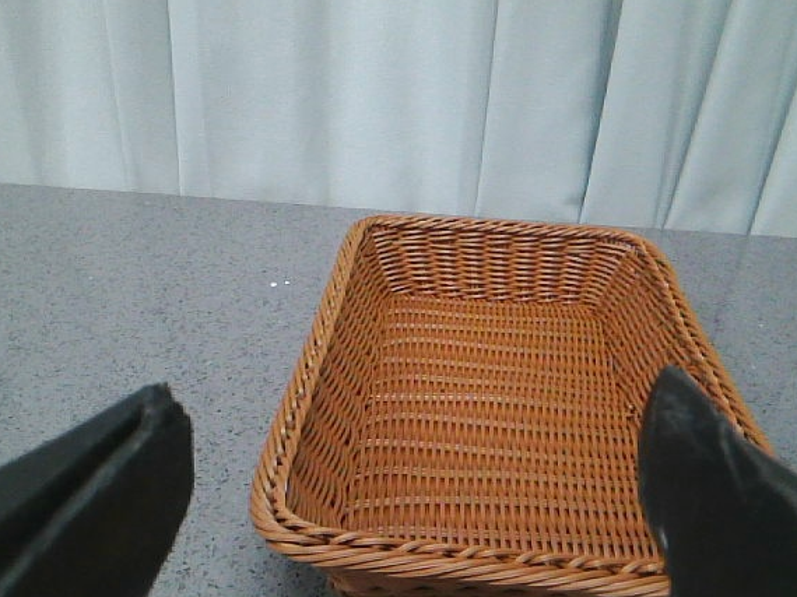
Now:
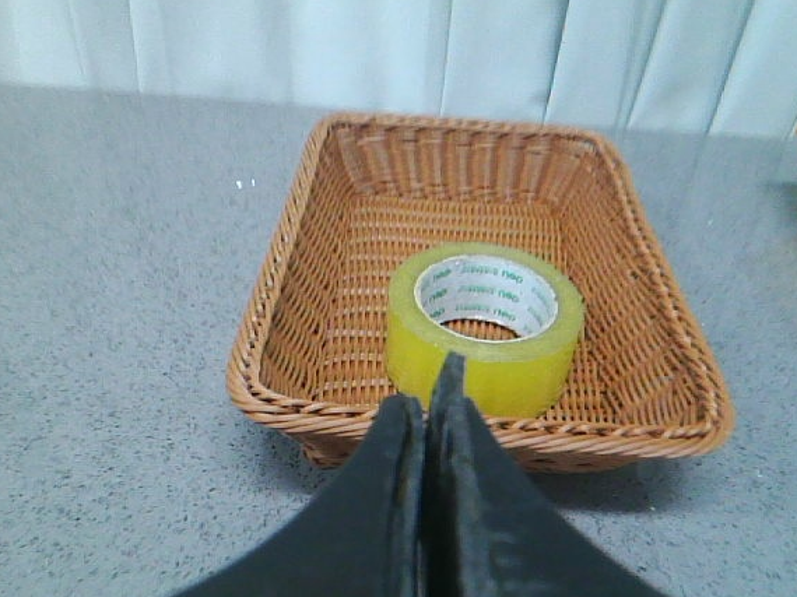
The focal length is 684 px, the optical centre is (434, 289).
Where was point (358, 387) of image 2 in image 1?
[392, 506]
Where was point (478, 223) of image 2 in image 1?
[517, 325]
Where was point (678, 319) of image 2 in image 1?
[744, 435]
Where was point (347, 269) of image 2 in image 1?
[381, 372]
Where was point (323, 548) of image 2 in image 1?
on the gripper
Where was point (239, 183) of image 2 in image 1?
[273, 283]
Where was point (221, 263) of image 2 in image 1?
[251, 366]
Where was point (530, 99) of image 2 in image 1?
[565, 201]
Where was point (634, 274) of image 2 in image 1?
hidden
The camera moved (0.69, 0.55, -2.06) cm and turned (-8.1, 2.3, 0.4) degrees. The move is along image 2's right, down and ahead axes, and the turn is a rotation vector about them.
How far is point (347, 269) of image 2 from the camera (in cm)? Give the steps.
In image 1: (381, 372)
Lens distortion: small
Corrected for the turn = (381, 372) rotated by (8.1, -2.3, -0.4) degrees = (354, 275)
Disparity in x = 354 - 347 = 7 px, too small to triangulate
Depth by eye ~ 48.7 cm
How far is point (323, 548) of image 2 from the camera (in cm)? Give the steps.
In image 1: it moves with the camera, so can't triangulate
Depth by eye ~ 7.0 cm
